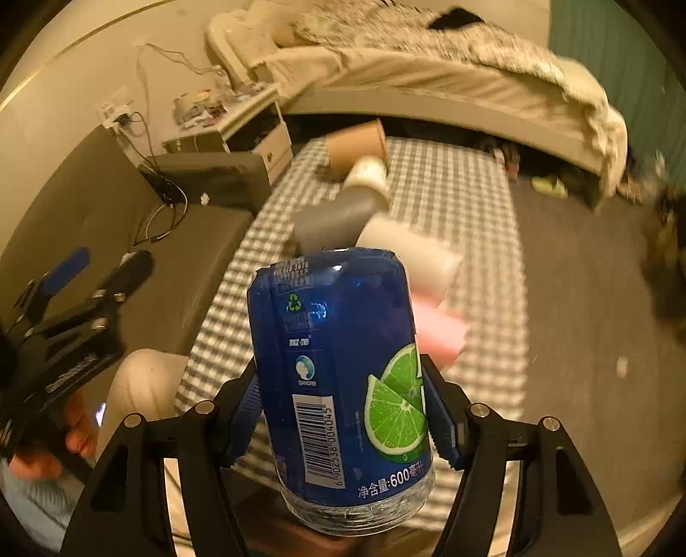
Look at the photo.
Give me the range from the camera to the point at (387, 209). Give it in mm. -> 320mm
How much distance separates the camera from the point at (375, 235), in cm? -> 26cm
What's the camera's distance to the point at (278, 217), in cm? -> 39cm
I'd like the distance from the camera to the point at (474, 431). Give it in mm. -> 68mm
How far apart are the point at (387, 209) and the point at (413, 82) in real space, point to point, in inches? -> 40in
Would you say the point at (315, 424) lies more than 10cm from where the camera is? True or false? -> False
